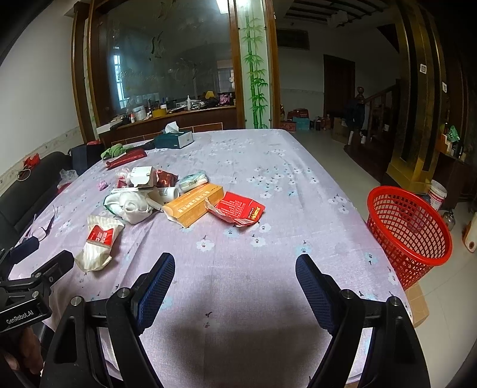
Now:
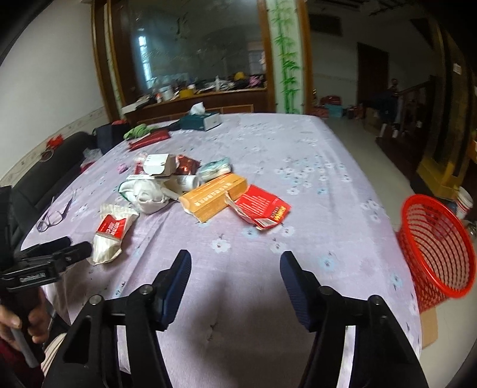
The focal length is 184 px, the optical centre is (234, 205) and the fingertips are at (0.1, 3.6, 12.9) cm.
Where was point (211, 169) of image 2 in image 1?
[190, 180]
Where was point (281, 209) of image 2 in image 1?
[257, 209]
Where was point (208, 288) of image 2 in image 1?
[198, 282]
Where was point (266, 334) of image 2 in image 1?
[259, 315]
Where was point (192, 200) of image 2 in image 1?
[175, 208]
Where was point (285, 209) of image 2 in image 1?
[260, 210]
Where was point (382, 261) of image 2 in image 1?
[354, 243]
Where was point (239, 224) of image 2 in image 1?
[220, 226]
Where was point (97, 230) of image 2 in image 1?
[87, 239]
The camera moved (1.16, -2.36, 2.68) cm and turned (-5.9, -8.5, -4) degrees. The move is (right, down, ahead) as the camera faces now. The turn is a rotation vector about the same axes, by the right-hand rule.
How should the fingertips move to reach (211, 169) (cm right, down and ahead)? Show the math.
Match in image 1: (190, 180)
Lens distortion: small
Corrected for the turn = (190, 180) rotated by (5.9, 8.5, 4) degrees = (220, 159)
Disparity in y = 159 - 169 = -10 px
Pixels from centre = 159 - 205 = -46 px
Depth = (focal length * move down - pixels from centre * move ahead) / disparity = (184 * (-2.36) - (-46) * 2.68) / (-10) = (-434.24 - (-123.28)) / (-10) = -310.96 / (-10) = 31.1 cm
Right of the camera: about -4.0 cm
Down from the camera: about -6.4 cm
Offset = (right, down, depth) - fingertips = (-4.0, -6.4, 31.1) - (0.1, 3.6, 12.9) = (-4.1, -10.0, 18.2) cm
Would the fingertips close on that exact spot? no
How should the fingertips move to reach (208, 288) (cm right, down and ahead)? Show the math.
Match in image 1: (198, 282)
Lens distortion: small
Corrected for the turn = (198, 282) rotated by (5.9, 8.5, 4) degrees = (222, 258)
Disparity in y = 258 - 288 = -30 px
Pixels from centre = 258 - 205 = 53 px
Depth = (focal length * move down - pixels from centre * move ahead) / disparity = (184 * (-2.36) - 53 * 2.68) / (-30) = (-434.24 - 142.04) / (-30) = -576.28 / (-30) = 19.2 cm
Right of the camera: about -3.0 cm
Down from the camera: about 9.3 cm
Offset = (right, down, depth) - fingertips = (-3.0, 9.3, 19.2) - (0.1, 3.6, 12.9) = (-3.1, 5.7, 6.3) cm
Would the fingertips close on that exact spot? no
